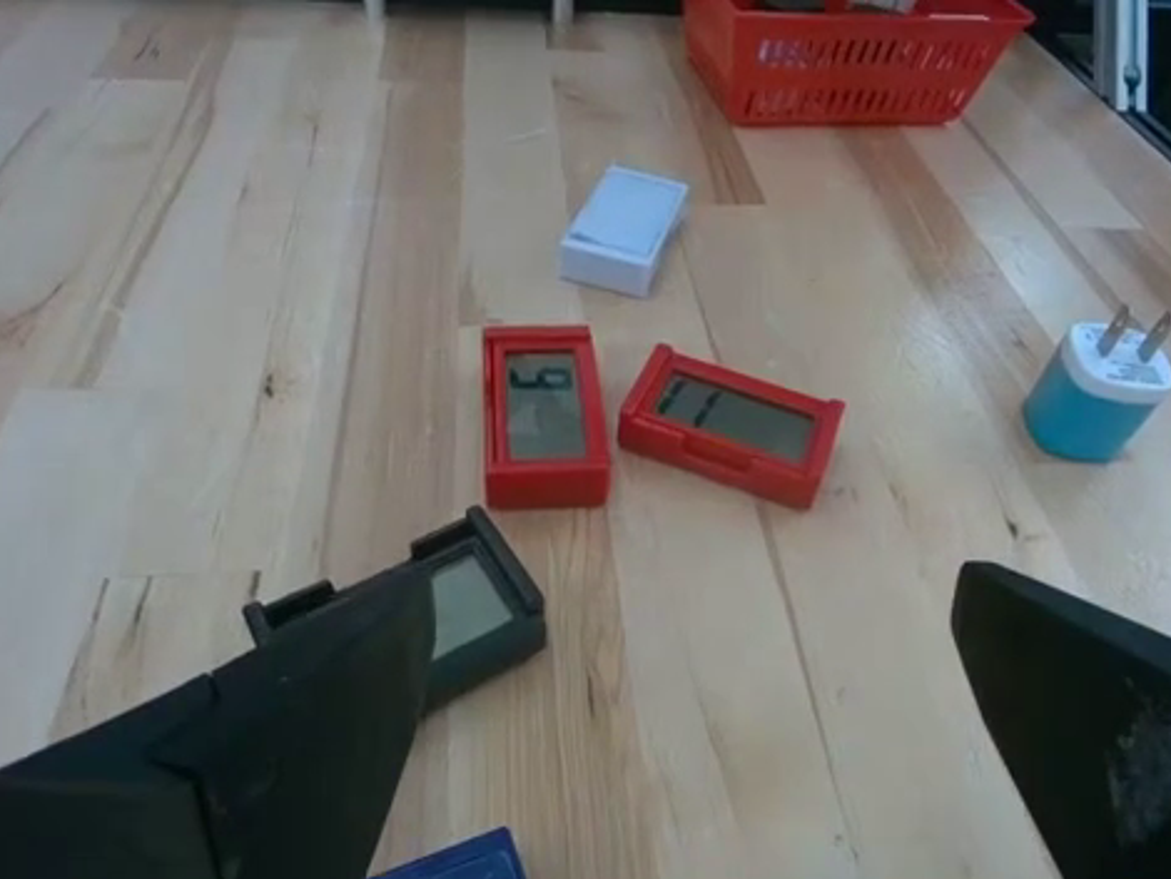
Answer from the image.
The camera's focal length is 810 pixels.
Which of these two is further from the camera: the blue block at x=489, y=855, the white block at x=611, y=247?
white block
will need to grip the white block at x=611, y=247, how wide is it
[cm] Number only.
3.5
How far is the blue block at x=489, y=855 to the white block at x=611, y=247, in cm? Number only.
20.6
